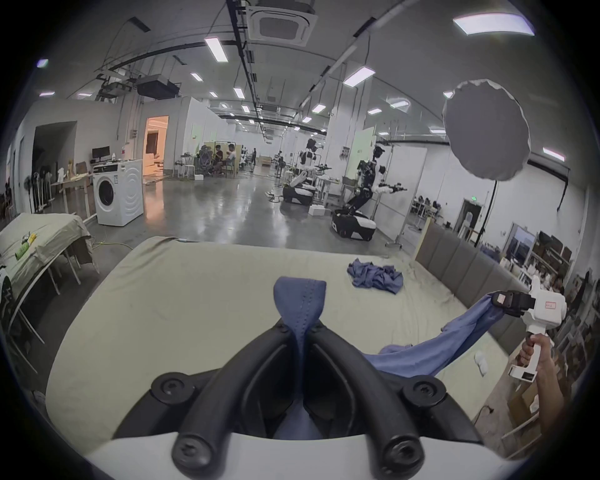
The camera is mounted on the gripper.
Input: Would you say point column 184, row 157 sits under 3 m away from the camera?
Output: no
Input: What distance is point column 238, row 202 from the camera at (m)?
Output: 3.50
Input: Between point column 364, row 206 and point column 346, row 96, what's the distance (m)?
Output: 4.29
Input: what is distance of point column 380, row 309 to the camera
Give it in m.
Output: 0.71
Input: how far away is point column 396, row 219 from point column 238, row 202
Give it in m.
Output: 3.11
Input: How far away does point column 359, row 340 sit from the point where this was shot (m)?
Output: 0.54
Input: What is the distance between the camera and point column 346, row 96 (m)?
Output: 4.74
